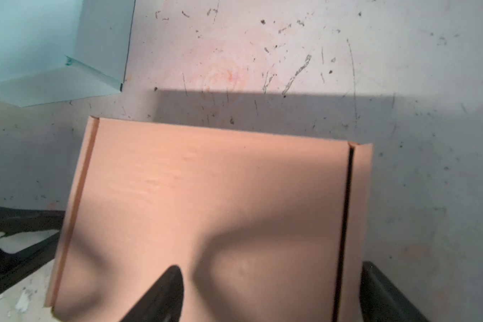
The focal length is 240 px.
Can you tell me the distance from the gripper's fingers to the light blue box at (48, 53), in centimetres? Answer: 21 cm.
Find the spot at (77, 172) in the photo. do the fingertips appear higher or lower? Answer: Lower.
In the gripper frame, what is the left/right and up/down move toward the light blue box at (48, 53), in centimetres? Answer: Left: 16 cm, up: 6 cm.
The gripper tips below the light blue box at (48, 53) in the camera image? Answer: Yes.
